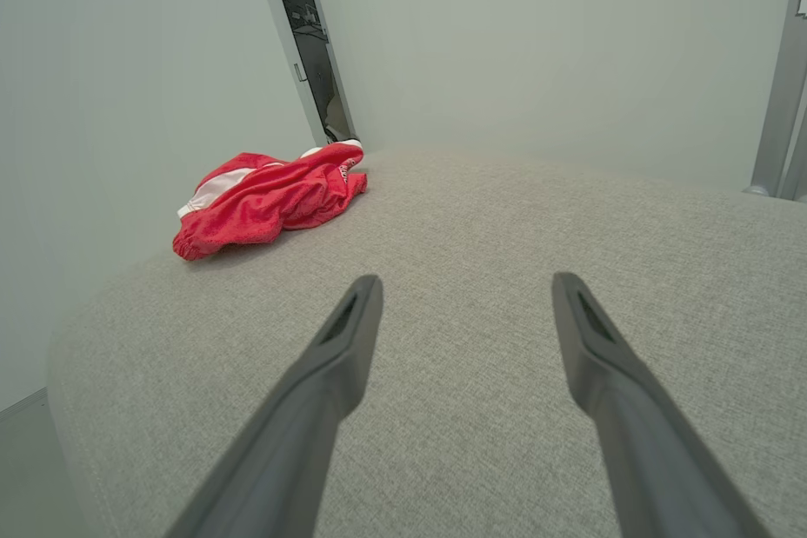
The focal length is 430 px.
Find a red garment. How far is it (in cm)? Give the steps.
Position in the image: (263, 195)
Edges: (180, 215), (360, 173)
Size in pixels = √((360 − 180)² + (215 − 173)²) = 185 px
Physical size ≈ 19.4 cm
Depth = focal length × physical size / size in pixels = 430 × 19.4 / 185 = 45.1 cm
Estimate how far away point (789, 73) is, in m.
0.55
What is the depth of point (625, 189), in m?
0.41
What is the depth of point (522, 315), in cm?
27.0
